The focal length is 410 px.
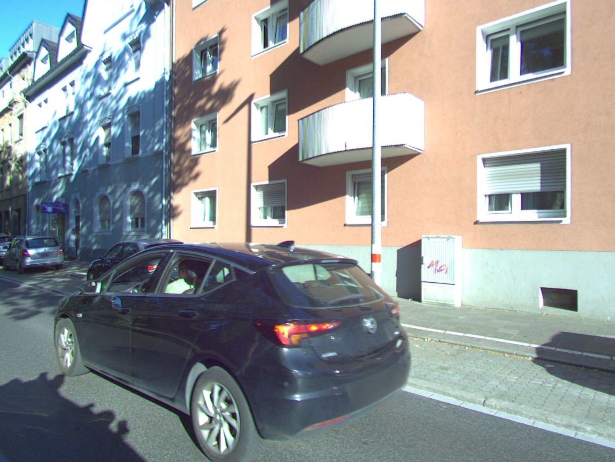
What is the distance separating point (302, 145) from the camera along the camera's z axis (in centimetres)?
1041

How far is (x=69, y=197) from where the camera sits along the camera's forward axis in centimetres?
2353

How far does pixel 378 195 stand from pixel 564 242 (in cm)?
429

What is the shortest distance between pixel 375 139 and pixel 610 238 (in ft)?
15.0

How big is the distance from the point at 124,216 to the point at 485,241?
53.4 feet

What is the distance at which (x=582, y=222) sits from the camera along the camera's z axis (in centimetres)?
737

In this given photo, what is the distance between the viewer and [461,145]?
28.7 ft

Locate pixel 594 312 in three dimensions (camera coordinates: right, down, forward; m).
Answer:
(4.97, 1.37, 7.25)

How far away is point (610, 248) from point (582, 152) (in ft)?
5.55

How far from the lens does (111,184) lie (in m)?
19.9

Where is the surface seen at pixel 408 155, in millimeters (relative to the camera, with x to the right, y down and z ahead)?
(2339, -1705, 9518)

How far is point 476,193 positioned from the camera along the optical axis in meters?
8.56

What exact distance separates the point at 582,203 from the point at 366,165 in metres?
4.60

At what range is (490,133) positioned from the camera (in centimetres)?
834

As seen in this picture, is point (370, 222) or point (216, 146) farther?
point (216, 146)

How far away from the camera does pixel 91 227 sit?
21409 mm

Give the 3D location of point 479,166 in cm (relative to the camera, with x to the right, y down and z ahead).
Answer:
(355, -129, 855)

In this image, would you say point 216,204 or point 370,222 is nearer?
point 370,222

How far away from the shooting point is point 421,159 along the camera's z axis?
9.32 m

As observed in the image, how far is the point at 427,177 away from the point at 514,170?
174 cm

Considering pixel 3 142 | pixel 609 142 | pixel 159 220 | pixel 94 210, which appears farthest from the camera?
pixel 3 142

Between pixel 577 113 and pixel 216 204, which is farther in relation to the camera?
pixel 216 204

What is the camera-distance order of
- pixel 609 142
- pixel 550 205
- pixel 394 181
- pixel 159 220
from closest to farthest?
pixel 609 142, pixel 550 205, pixel 394 181, pixel 159 220
